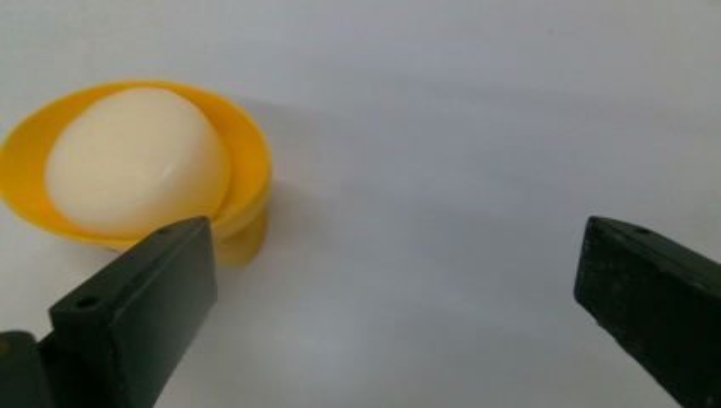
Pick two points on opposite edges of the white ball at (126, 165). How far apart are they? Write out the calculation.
True size ≈ 6.6 cm
Edge pixels: (46, 190), (217, 137)
Size in the image = √((217 - 46)² + (190 - 137)²) = 179 px
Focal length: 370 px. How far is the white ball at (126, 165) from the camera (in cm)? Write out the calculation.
Distance from the camera = focal length × true size / size in the image = 370 × 6.6 / 179 = 13.6 cm
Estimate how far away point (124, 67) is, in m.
0.256
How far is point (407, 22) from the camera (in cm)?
23.6
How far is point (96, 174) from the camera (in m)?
0.136
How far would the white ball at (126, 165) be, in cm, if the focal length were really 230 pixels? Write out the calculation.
Distance from the camera = focal length × true size / size in the image = 230 × 6.6 / 179 = 8.5 cm
